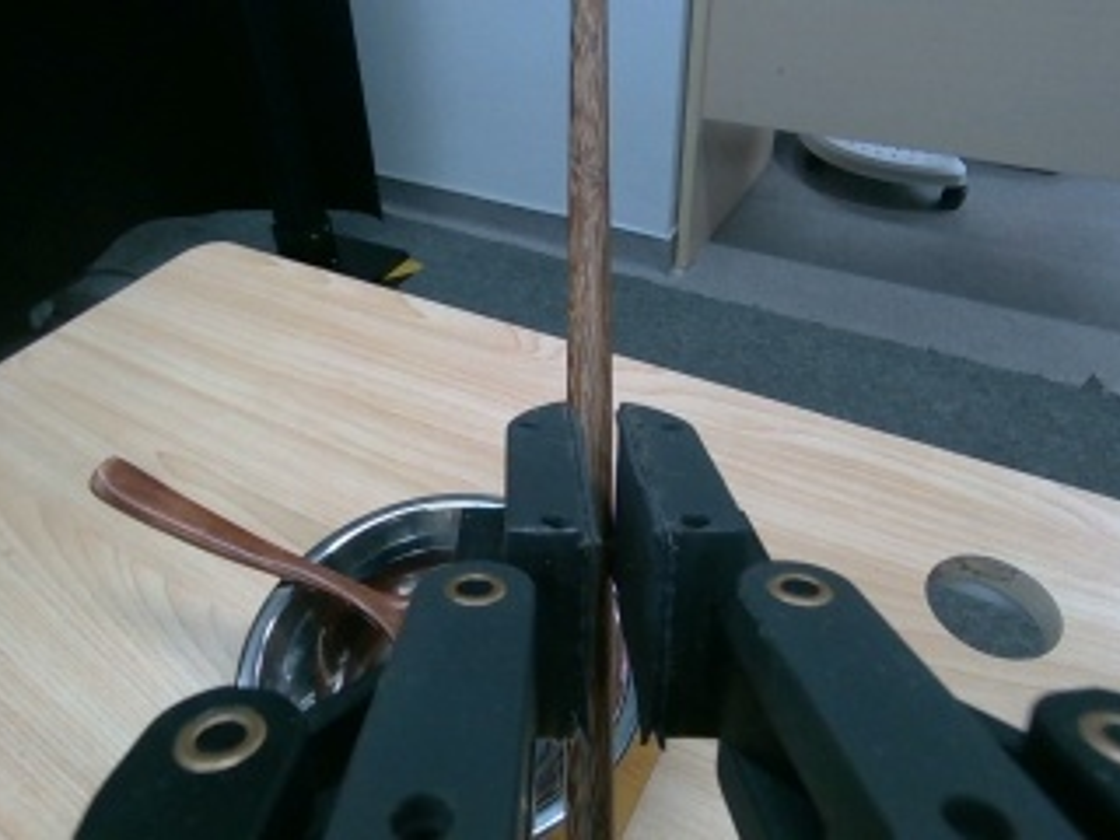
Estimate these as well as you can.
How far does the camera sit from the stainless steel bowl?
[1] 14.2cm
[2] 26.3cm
[2] 26.3cm
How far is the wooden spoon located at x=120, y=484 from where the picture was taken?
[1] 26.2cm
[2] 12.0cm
[1] 26.2cm
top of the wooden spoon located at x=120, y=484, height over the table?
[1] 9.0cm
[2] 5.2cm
[1] 9.0cm
